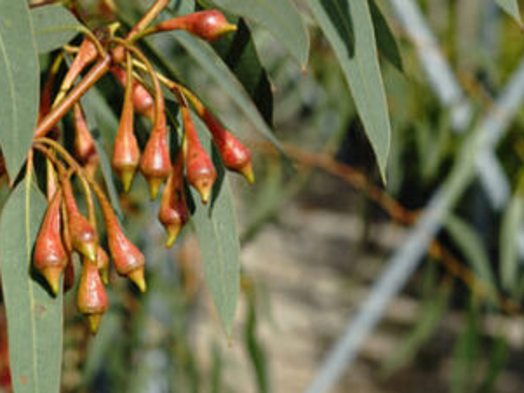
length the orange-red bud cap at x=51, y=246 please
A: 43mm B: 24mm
B
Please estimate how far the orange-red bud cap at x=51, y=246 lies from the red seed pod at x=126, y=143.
31mm
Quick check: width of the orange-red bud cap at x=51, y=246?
7mm
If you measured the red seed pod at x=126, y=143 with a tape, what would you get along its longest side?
25mm
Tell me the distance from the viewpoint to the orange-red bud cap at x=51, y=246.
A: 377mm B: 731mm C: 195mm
A
